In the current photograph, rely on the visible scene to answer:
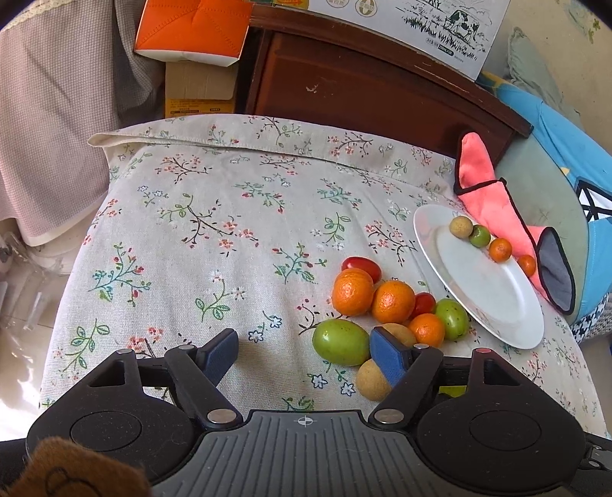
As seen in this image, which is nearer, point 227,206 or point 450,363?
point 450,363

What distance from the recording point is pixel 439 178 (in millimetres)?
393

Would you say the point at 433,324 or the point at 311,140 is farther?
the point at 311,140

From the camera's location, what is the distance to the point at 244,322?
174 millimetres

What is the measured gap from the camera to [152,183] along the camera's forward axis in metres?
0.23

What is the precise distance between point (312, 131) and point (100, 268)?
276 mm

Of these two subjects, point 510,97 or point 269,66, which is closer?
point 269,66

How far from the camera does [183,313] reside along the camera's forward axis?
16.6 centimetres

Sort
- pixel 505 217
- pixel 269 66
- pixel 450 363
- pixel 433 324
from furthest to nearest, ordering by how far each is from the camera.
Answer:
pixel 505 217
pixel 269 66
pixel 433 324
pixel 450 363

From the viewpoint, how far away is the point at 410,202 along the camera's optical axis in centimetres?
33.6

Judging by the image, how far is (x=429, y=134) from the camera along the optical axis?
0.38m

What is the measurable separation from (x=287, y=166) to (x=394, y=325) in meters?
0.22

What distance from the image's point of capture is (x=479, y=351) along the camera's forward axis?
8.9cm

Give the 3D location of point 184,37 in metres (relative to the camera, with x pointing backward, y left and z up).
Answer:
(-0.283, 0.174, 0.324)

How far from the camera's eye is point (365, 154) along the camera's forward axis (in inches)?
13.75

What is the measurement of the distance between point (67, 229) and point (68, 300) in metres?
0.38

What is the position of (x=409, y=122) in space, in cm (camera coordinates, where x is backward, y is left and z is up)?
(-36.1, -14.9, 20.7)

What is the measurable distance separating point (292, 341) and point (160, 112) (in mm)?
493

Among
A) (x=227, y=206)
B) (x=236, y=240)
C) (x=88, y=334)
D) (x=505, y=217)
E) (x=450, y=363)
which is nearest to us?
(x=450, y=363)

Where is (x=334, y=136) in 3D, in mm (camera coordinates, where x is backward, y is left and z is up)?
(-331, -34, 160)

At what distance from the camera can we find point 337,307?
187 millimetres

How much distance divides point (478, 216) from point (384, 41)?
296 mm

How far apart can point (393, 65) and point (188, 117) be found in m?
0.27
